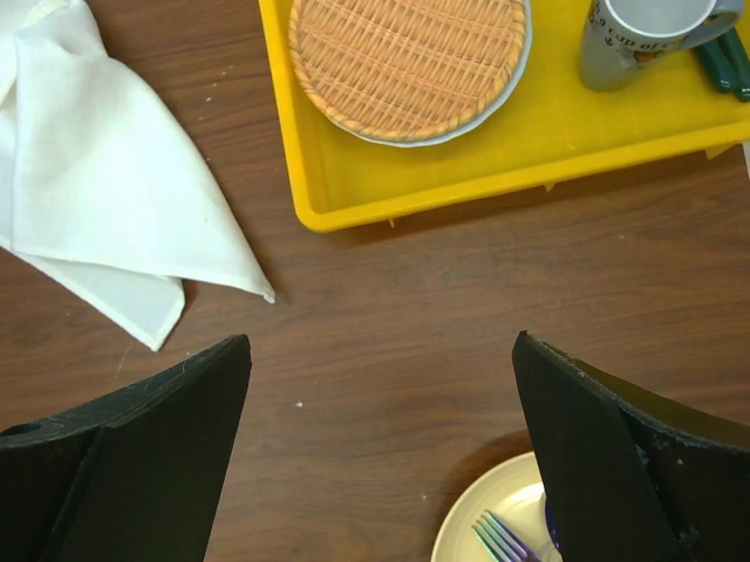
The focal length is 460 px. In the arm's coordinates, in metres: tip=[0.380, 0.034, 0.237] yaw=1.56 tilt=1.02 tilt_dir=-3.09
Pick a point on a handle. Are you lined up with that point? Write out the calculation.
Handle: pixel (717, 20)
Where the gripper would land if lowered straight down: (414, 350)
Gap right in the picture ~ 0.215 m
Gap up in the picture ~ 0.222 m
Picture right, in the arm's axes = (cos(yaw), sin(yaw)) = (cos(1.56), sin(1.56)) = (0.011, 1.000)
Picture up, in the arm's axes = (-sin(yaw), cos(yaw)) = (-1.000, 0.011)
Move = gap right * picture right + gap up * picture up = 0.215 * (0.011, 1.000) + 0.222 * (-1.000, 0.011) = (-0.220, 0.217) m
Target = tip + move = (0.380, 0.034) + (-0.220, 0.217) = (0.160, 0.251) m
Distance to move = sqrt((-0.220)**2 + 0.217**2) = 0.309 m
Lined up (within 0.02 m)? 0.309 >= 0.02, so no
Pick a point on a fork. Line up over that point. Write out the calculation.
Fork: pixel (504, 545)
Where the gripper would land if lowered straight down: (414, 350)
Gap right in the picture ~ 0.065 m
Gap up in the picture ~ -0.142 m
Picture right, in the arm's axes = (cos(yaw), sin(yaw)) = (cos(1.56), sin(1.56)) = (0.011, 1.000)
Picture up, in the arm's axes = (-sin(yaw), cos(yaw)) = (-1.000, 0.011)
Move = gap right * picture right + gap up * picture up = 0.065 * (0.011, 1.000) + (-0.142) * (-1.000, 0.011) = (0.143, 0.063) m
Target = tip + move = (0.380, 0.034) + (0.143, 0.063) = (0.523, 0.097) m
Distance to move = sqrt(0.143**2 + 0.063**2) = 0.156 m
Lined up already (within 0.02 m)? 0.156 >= 0.02, so no
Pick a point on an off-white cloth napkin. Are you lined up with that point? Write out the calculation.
Off-white cloth napkin: pixel (113, 205)
Where the gripper would land if lowered straight down: (414, 350)
Gap right in the picture ~ -0.253 m
Gap up in the picture ~ 0.121 m
Picture right, in the arm's axes = (cos(yaw), sin(yaw)) = (cos(1.56), sin(1.56)) = (0.011, 1.000)
Picture up, in the arm's axes = (-sin(yaw), cos(yaw)) = (-1.000, 0.011)
Move = gap right * picture right + gap up * picture up = -0.253 * (0.011, 1.000) + 0.121 * (-1.000, 0.011) = (-0.124, -0.252) m
Target = tip + move = (0.380, 0.034) + (-0.124, -0.252) = (0.256, -0.218) m
Distance to move = sqrt((-0.124)**2 + (-0.252)**2) = 0.281 m
Lined up (within 0.02 m)? 0.281 >= 0.02, so no
